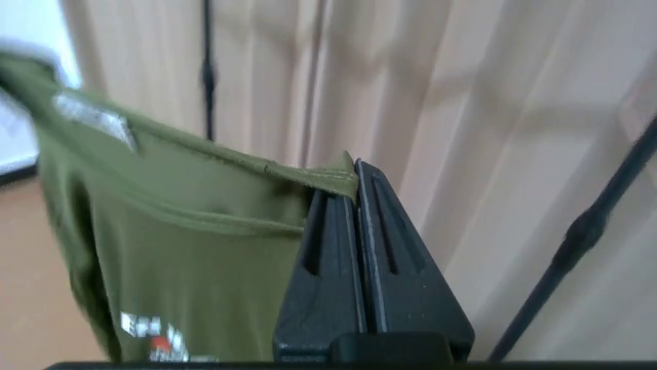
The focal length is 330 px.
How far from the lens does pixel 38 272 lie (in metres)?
1.188

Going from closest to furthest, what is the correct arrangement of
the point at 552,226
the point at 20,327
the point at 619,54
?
the point at 619,54
the point at 552,226
the point at 20,327

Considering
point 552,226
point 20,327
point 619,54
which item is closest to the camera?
point 619,54

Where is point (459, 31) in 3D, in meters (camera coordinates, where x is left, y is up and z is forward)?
(-0.227, 0.266, 0.571)

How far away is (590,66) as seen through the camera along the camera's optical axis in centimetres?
51.5

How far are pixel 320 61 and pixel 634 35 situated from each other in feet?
1.708

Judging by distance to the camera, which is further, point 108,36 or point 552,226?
point 108,36

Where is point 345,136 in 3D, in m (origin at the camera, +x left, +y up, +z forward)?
(-0.042, 0.114, 0.773)

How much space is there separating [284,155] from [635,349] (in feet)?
2.919

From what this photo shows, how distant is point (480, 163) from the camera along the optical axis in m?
0.670

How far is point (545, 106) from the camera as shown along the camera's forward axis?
1.868 feet

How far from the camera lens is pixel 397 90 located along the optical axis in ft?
2.236

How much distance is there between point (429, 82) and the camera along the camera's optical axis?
641 mm

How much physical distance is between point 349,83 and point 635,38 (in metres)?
0.460

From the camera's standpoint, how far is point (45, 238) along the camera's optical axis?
1.321 meters

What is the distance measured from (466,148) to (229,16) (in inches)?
24.56

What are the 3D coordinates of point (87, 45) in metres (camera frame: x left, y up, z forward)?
(0.820, 0.479, 1.127)

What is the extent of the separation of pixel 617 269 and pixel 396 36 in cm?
61.7

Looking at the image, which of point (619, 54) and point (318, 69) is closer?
point (619, 54)

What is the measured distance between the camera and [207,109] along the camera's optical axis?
0.915 meters

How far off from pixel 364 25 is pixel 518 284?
64.8 centimetres

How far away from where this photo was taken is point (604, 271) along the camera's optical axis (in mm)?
650

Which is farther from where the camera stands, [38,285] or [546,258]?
[38,285]
